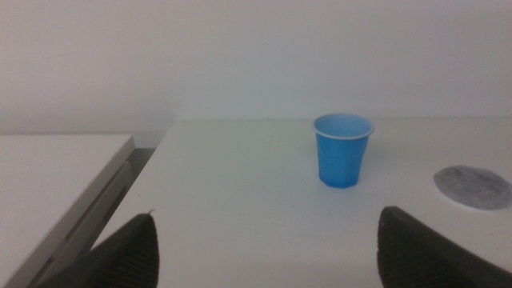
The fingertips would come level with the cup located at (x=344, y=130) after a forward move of 12.7 inches.
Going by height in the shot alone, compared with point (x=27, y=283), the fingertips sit higher.
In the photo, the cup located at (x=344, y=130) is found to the right of the gripper.
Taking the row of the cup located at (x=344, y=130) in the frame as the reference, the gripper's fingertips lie below it.
